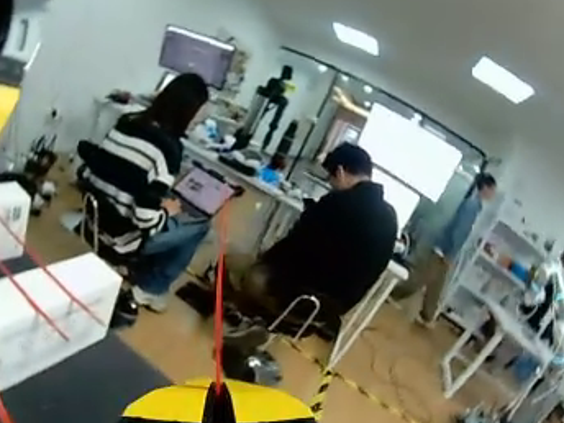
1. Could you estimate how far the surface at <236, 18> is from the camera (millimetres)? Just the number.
4144
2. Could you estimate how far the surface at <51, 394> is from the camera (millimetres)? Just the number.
285
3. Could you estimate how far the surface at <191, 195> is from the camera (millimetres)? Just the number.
1527
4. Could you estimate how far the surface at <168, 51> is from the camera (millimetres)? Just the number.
2363
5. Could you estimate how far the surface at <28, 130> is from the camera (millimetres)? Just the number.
2221
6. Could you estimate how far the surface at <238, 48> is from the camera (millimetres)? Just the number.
4510
